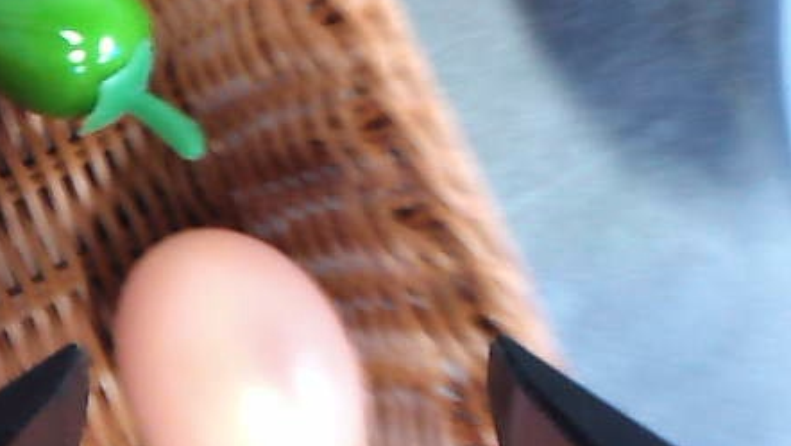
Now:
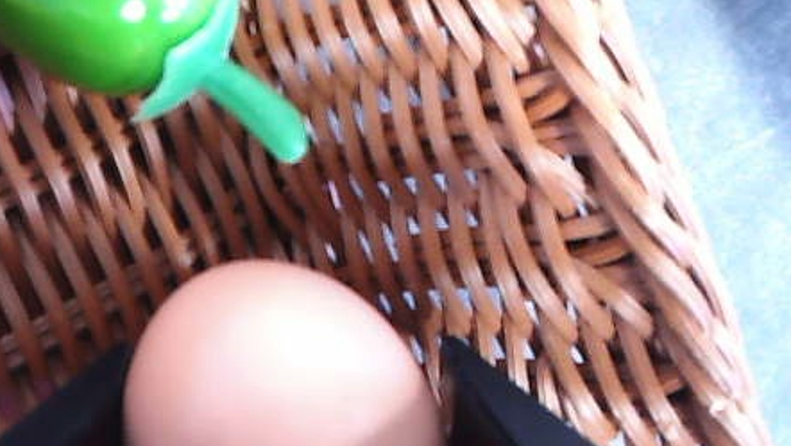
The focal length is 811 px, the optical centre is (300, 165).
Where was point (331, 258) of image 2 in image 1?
hidden
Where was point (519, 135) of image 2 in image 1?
[354, 138]
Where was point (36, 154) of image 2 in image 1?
[12, 171]
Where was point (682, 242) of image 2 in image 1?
[465, 207]
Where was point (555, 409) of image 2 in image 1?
[399, 341]
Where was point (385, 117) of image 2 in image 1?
[265, 132]
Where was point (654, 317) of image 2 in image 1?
[454, 263]
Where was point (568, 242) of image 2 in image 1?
[393, 213]
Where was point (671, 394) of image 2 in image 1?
[474, 320]
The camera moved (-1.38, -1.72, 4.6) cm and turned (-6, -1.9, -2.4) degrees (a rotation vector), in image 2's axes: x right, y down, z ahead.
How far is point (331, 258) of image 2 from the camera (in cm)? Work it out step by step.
Match in image 1: hidden, so can't triangulate
Depth by eye ≈ 13.9 cm
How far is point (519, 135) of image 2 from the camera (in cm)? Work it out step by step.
Match in image 1: (354, 138)
Lens distortion: small
Corrected for the turn = (354, 138) rotated by (6, 1.9, 2.4) degrees = (385, 55)
Parallax in x = 385 − 519 = -134 px
Pixels from centre = 385 − 300 = 85 px
Depth = (focal length × move right − pixels from centre × move ahead) / parallax = (811 × (-1.38) − 85 × 4.6) / (-134) = (-1119.18 − 391) / (-134) = -1510.18 / (-134) = 11.3 cm
